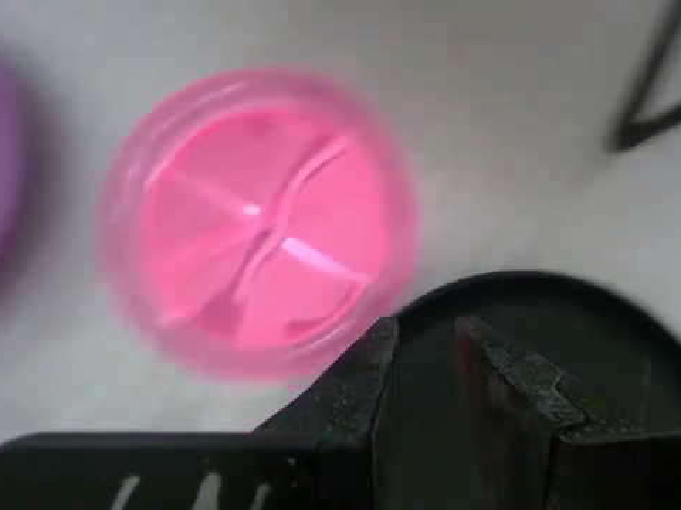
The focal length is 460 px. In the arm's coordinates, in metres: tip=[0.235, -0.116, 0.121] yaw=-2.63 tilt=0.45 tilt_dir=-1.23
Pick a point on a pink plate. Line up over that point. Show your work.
Pink plate: at (258, 228)
Spot straight below the gripper: (382, 319)
Offset right in the image ≈ -0.066 m
Offset up in the image ≈ 0.048 m
Image right, in the arm's axes = (cos(yaw), sin(yaw)) = (cos(-2.63), sin(-2.63)) = (-0.872, -0.490)
Image up, in the arm's axes = (-sin(yaw), cos(yaw)) = (0.490, -0.872)
Move = offset right * image right + offset up * image up = -0.066 * (-0.872, -0.490) + 0.048 * (0.490, -0.872) = (0.081, -0.010) m
Goal = tip + move = (0.235, -0.116) + (0.081, -0.010) = (0.316, -0.126) m
Length of the move = sqrt(0.081^2 + (-0.010)^2) = 0.082 m
Lined up before the move (within 0.02 m)? 0.082 >= 0.02, so no
